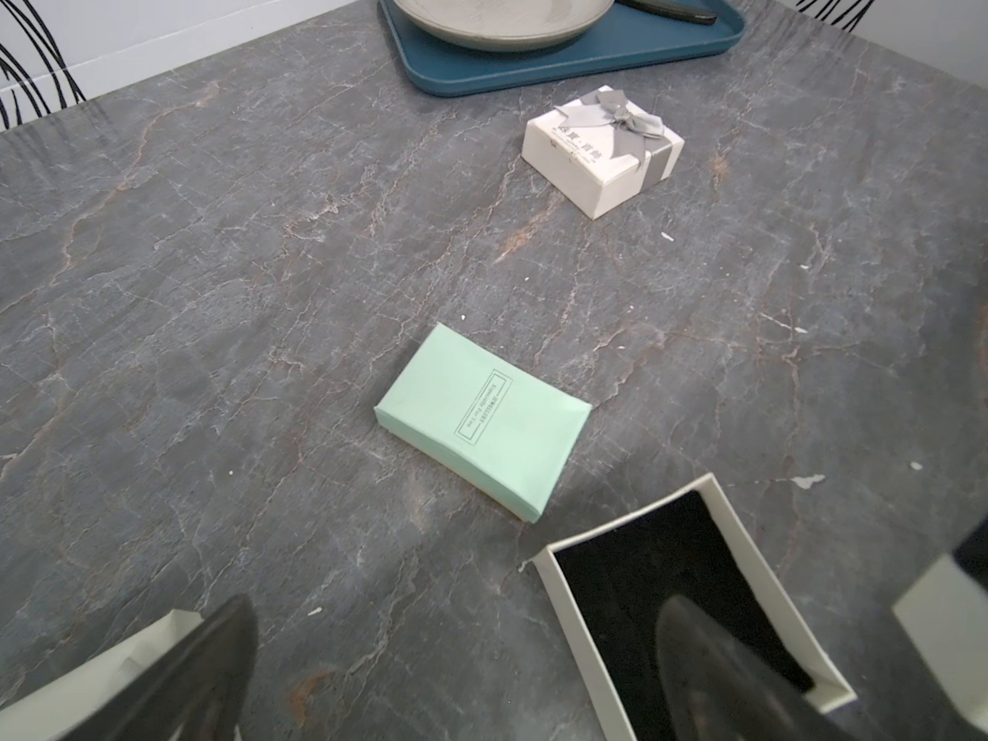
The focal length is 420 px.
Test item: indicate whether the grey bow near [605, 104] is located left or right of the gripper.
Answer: right
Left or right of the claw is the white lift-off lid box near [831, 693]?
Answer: right
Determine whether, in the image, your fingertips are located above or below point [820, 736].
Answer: above
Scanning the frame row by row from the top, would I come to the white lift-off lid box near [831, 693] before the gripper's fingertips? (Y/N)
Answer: N
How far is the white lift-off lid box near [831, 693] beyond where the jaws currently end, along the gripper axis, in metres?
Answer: 0.014 m
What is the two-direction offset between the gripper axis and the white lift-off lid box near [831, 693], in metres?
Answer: right: 0.121 m / down: 0.060 m
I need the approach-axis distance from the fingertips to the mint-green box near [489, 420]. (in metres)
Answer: 0.086 m
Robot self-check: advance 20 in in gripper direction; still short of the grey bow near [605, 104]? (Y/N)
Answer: N
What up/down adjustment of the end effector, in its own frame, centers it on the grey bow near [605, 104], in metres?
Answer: up: 0.114 m
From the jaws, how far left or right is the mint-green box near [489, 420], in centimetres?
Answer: right: 1.3 cm
